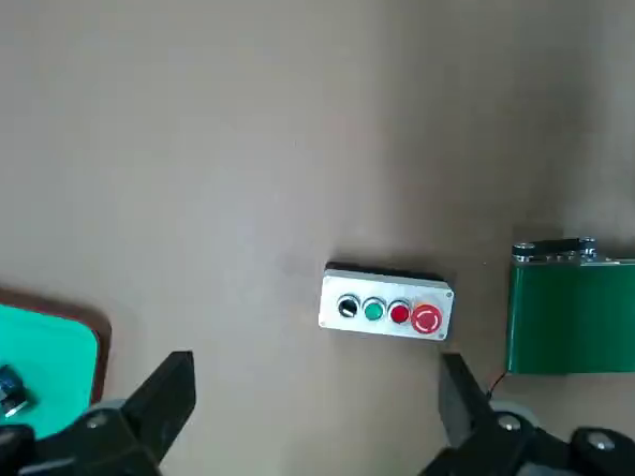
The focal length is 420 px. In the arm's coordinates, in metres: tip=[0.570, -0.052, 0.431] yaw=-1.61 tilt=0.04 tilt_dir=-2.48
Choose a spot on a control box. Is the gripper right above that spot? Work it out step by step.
Control box: at (398, 303)
Spot straight below the gripper: (333, 212)
Offset right in the image ~ 0.082 m
Offset up in the image ~ -0.109 m
Image right, in the arm's axes = (cos(yaw), sin(yaw)) = (cos(-1.61), sin(-1.61)) = (-0.039, -0.999)
Image up, in the arm's axes = (-sin(yaw), cos(yaw)) = (0.999, -0.039)
Move = offset right * image right + offset up * image up = 0.082 * (-0.039, -0.999) + (-0.109) * (0.999, -0.039) = (-0.112, -0.078) m
Target = tip + move = (0.570, -0.052) + (-0.112, -0.078) = (0.458, -0.130) m
Length of the move = sqrt((-0.112)**2 + (-0.078)**2) = 0.136 m
Lined up (within 0.02 m)? 0.136 >= 0.02, so no
